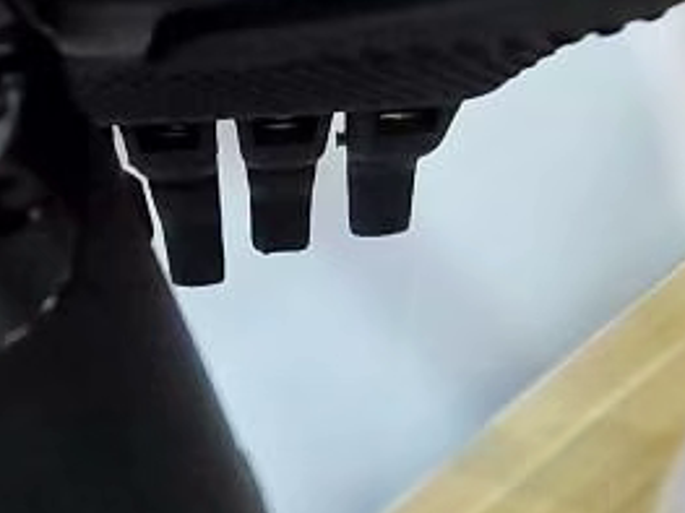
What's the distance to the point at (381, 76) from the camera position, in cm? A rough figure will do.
About 7 centimetres
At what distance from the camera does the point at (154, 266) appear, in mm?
About 68 millimetres
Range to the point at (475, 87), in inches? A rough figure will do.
About 3 inches
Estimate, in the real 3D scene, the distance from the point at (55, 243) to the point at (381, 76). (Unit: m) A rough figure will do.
About 0.03 metres
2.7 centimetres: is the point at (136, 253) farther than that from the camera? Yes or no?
Yes
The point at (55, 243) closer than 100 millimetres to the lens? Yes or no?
Yes
